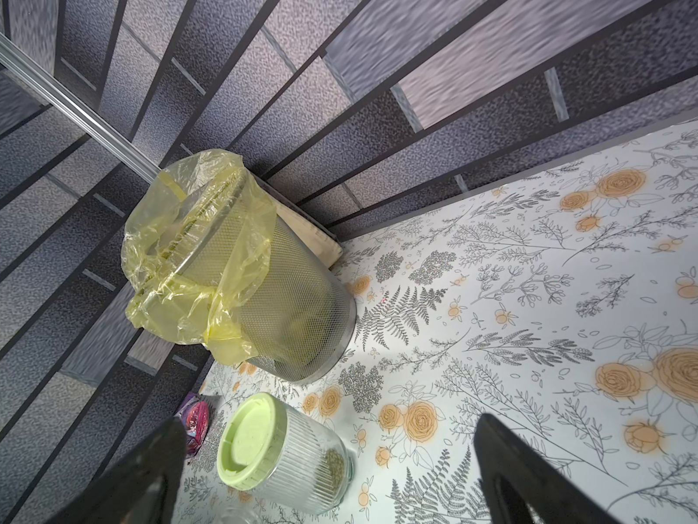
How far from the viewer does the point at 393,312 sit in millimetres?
453

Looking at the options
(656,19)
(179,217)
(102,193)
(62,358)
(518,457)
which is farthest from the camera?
(102,193)

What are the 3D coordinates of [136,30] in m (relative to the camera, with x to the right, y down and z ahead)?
(-0.372, -0.377, 0.485)

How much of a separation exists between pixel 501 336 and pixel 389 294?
181 mm

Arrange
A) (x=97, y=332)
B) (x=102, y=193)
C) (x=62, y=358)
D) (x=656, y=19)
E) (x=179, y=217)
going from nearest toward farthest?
1. (x=656, y=19)
2. (x=179, y=217)
3. (x=62, y=358)
4. (x=97, y=332)
5. (x=102, y=193)

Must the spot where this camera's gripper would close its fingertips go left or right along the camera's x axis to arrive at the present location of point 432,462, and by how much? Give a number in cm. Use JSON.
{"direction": "right", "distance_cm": 9.0}

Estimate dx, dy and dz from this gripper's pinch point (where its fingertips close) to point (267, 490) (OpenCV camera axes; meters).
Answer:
(-0.071, 0.150, 0.174)

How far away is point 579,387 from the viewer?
27.0 centimetres

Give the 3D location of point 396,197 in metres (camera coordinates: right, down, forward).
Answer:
(0.093, -0.121, 0.602)

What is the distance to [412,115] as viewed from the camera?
477mm

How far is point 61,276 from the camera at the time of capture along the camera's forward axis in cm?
57.6

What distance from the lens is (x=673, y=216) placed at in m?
0.305

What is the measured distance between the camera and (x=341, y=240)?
0.716 meters

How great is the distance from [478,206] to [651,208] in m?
0.187

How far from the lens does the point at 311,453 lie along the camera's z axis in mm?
295

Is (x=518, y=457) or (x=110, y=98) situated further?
(x=110, y=98)

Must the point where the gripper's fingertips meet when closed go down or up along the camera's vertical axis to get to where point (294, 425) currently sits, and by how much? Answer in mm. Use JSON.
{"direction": "down", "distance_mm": 102}

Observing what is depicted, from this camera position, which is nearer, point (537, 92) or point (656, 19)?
point (656, 19)

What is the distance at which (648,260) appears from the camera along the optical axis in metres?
0.295

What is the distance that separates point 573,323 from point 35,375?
87.2 cm

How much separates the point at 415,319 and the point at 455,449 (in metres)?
0.157

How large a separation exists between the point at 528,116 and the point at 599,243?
0.655ft

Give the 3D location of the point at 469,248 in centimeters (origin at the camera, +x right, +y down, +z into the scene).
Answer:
(17.0, -1.7, 43.6)

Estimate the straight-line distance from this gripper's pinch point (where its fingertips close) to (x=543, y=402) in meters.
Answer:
0.266

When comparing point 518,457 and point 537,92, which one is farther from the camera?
point 537,92

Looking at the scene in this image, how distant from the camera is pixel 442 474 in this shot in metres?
0.291

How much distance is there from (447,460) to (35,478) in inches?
29.32
